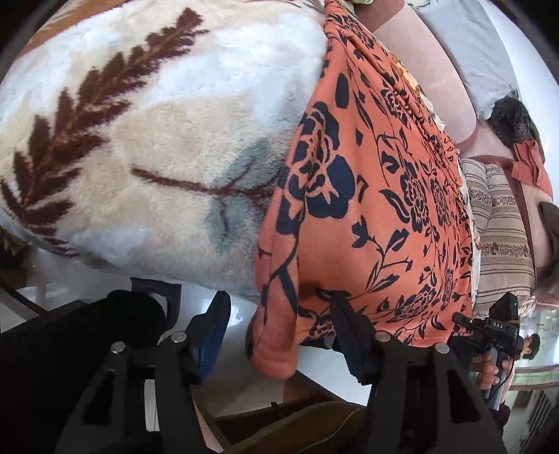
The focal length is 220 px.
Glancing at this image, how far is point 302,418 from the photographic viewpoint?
27.9 cm

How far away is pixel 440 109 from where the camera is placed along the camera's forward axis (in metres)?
0.518

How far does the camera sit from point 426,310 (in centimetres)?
22.6

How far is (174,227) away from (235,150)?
0.044 m

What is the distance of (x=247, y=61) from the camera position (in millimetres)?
85

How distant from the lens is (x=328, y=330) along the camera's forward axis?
143 millimetres

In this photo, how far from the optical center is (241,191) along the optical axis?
94 millimetres

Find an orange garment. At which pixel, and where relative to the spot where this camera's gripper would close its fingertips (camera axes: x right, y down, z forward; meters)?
(367, 210), offset (0.054, -0.053, -0.010)

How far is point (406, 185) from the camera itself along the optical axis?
0.160 meters

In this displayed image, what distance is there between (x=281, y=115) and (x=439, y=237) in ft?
0.792

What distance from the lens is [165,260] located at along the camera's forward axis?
3.76 inches

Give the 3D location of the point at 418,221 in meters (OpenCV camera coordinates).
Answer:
(0.132, -0.018, 0.171)

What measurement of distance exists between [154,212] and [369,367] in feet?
0.346

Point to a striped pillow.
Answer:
(503, 238)

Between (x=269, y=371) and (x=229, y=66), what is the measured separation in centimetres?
16.1

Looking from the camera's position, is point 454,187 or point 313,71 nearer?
point 313,71

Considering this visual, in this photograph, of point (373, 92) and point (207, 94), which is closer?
point (207, 94)

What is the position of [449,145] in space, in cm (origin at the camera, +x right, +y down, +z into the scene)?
(42.5, -23.4, 36.5)

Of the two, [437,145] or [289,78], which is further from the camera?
[437,145]

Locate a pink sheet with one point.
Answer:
(429,80)

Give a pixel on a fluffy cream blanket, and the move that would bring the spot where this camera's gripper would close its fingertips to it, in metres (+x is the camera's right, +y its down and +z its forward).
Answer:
(146, 140), offset (-0.054, -0.076, -0.062)
